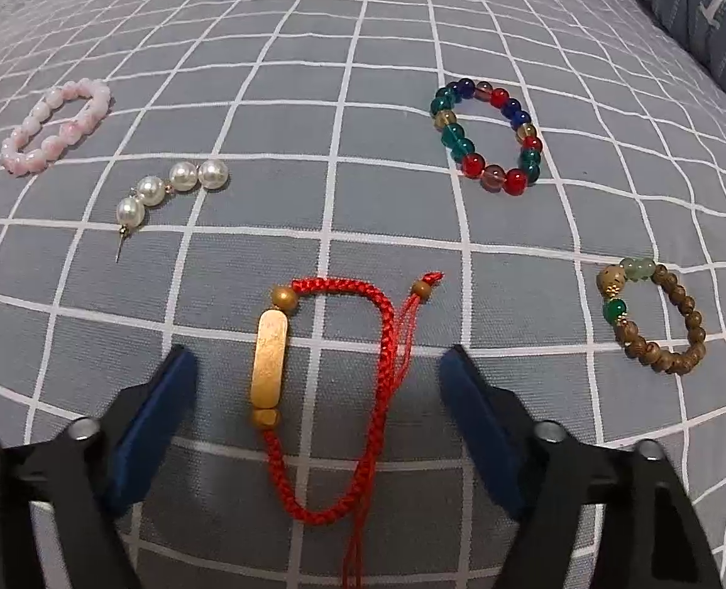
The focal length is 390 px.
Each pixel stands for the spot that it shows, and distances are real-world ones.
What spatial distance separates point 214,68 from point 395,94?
10.1cm

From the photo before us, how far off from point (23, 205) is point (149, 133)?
0.073m

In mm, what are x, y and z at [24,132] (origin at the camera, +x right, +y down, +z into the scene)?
(-189, -87, 141)

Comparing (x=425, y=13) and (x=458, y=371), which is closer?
(x=458, y=371)

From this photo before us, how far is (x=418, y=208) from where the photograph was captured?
141mm

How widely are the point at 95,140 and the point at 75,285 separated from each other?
0.082 meters

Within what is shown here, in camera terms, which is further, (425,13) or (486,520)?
(425,13)

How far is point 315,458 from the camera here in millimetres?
104

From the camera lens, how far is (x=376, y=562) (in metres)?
0.093

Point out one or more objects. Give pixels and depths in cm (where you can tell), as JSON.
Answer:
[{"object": "pink bead bracelet", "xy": [58, 127]}, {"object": "brown wooden bead bracelet", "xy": [658, 315]}, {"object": "multicoloured glass bead bracelet", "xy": [488, 136]}, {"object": "gold bar", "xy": [275, 365], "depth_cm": 10.9}, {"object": "pearl earring", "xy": [168, 189], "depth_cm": 13.4}]

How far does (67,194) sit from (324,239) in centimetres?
11.9

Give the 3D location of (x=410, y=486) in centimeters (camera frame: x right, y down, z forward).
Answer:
(1.5, 5.6, 10.3)

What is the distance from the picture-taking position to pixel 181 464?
9.9 cm

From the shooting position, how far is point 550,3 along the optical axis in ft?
0.893

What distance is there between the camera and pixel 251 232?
13.1 centimetres

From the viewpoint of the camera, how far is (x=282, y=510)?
0.319 feet

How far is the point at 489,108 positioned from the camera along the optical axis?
0.171 metres

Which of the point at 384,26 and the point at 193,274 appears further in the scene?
the point at 384,26
